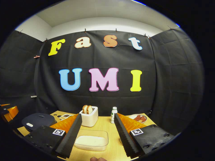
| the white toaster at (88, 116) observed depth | 49.2cm |
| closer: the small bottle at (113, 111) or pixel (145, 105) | the small bottle at (113, 111) |
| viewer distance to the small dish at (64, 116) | 58.7cm |
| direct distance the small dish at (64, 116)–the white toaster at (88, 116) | 36.1cm |
